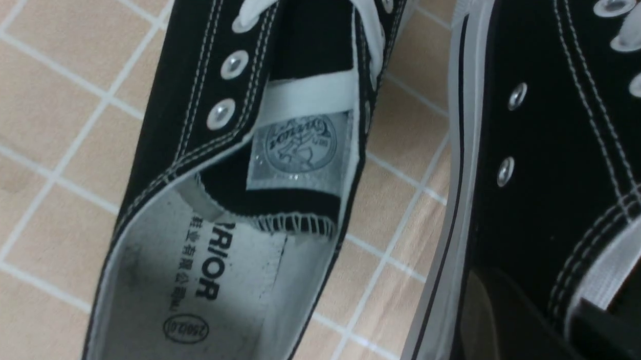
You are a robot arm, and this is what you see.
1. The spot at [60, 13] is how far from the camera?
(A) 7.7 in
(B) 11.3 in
(A)
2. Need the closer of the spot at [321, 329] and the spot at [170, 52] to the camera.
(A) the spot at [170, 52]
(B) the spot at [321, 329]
(A)
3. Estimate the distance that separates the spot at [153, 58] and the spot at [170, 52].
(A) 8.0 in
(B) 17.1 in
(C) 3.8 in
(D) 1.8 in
(D)
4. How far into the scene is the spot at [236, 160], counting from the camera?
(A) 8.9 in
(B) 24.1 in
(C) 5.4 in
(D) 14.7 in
(C)
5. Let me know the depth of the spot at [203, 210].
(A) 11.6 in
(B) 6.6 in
(B)
